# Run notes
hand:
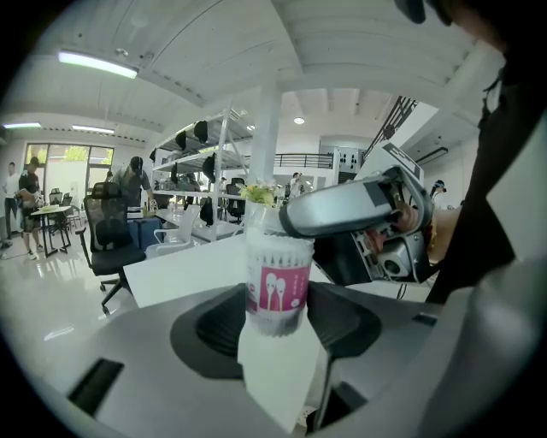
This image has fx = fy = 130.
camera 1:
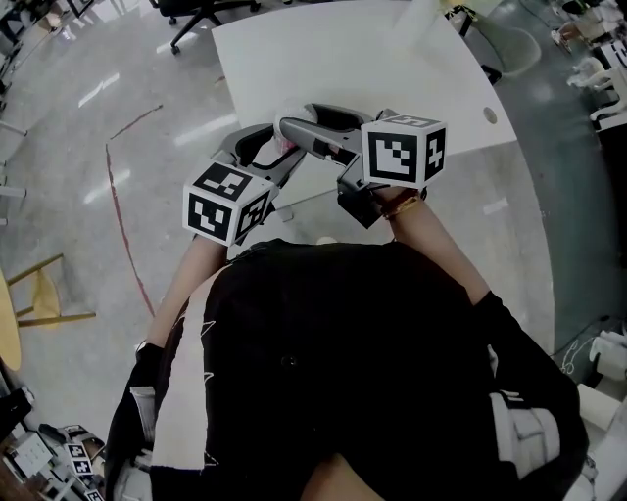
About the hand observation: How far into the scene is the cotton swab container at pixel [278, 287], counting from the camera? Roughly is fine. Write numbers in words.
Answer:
eight centimetres
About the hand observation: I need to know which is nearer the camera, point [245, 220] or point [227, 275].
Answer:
point [227, 275]
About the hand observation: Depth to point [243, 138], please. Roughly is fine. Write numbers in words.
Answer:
one hundred fifty-nine centimetres
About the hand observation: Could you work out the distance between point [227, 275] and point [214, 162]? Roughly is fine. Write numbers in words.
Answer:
one hundred seven centimetres
